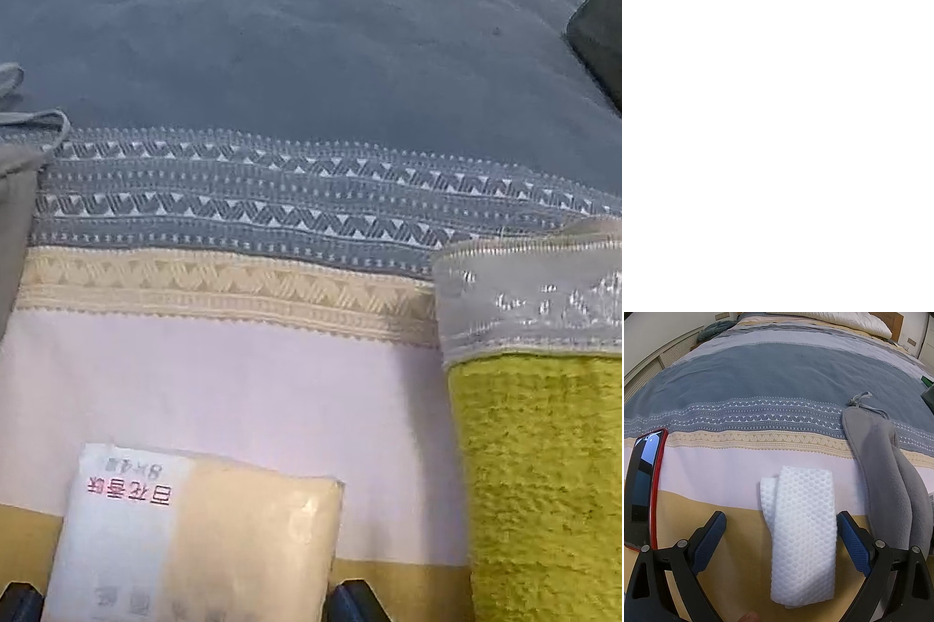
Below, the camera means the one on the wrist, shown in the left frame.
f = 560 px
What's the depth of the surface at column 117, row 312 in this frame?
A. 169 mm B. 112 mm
A. 169 mm
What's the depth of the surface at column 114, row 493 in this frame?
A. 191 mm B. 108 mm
B. 108 mm
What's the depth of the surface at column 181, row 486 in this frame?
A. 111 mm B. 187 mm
A. 111 mm
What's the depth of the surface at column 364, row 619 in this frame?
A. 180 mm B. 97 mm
B. 97 mm
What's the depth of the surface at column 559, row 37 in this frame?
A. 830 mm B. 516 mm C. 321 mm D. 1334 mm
C. 321 mm
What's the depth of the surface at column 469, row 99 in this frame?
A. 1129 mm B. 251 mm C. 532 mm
B. 251 mm
